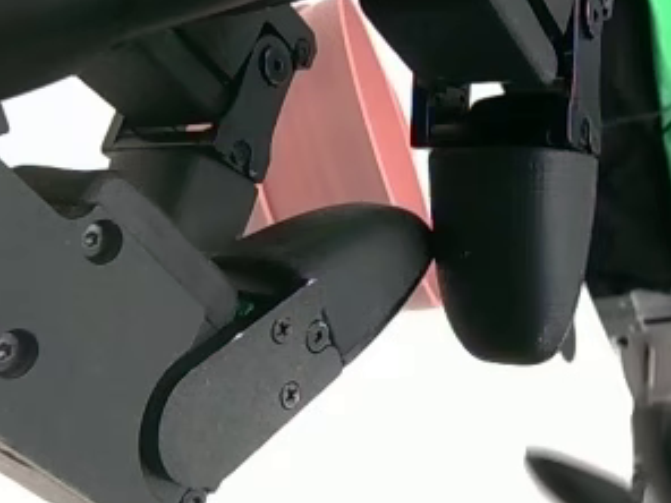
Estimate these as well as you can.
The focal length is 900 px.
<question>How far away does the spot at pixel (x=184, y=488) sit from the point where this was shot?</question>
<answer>Roughly 10.5 cm.</answer>
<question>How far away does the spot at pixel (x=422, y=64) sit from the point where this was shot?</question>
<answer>Roughly 12.8 cm.</answer>
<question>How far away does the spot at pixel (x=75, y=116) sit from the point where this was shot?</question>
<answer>Roughly 29.9 cm.</answer>
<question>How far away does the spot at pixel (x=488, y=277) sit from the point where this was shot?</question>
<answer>Roughly 13.2 cm.</answer>
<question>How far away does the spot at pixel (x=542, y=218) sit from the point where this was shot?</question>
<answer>Roughly 12.9 cm.</answer>
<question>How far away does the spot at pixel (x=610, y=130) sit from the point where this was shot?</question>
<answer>Roughly 100.9 cm.</answer>
